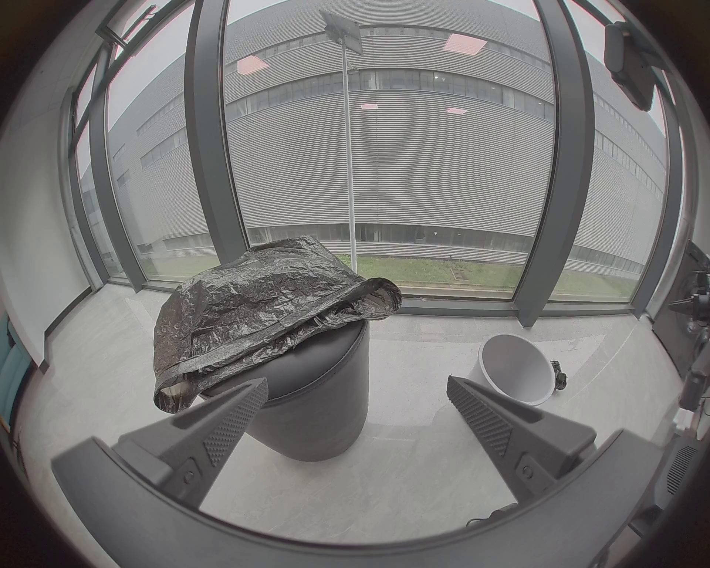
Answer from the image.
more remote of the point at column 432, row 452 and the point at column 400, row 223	The point at column 400, row 223
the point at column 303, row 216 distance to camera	780 millimetres
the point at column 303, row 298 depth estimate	242 millimetres
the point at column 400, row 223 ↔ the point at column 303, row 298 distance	619 millimetres
